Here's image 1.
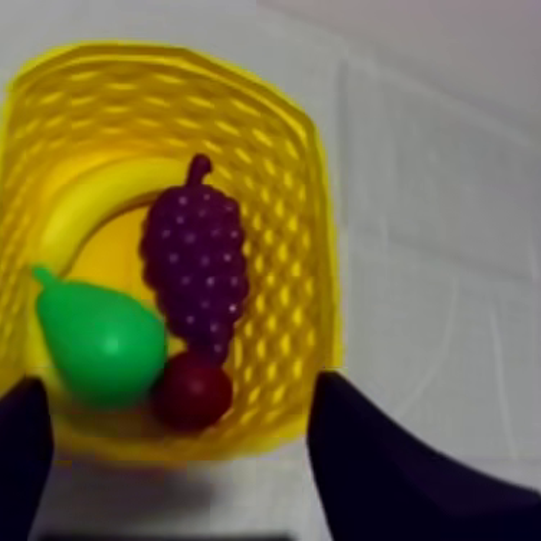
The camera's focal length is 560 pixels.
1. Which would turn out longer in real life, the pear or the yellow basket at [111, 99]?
yellow basket
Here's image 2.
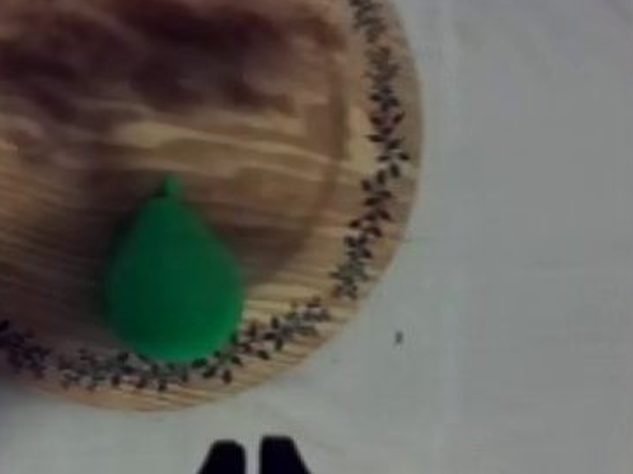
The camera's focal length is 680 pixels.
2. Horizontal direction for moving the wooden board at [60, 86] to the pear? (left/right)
right
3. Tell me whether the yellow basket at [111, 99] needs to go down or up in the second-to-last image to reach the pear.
down
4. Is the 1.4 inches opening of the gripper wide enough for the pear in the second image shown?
no
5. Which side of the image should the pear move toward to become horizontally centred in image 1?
right
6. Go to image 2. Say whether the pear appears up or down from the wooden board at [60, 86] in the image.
down
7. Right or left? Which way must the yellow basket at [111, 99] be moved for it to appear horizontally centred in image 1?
right
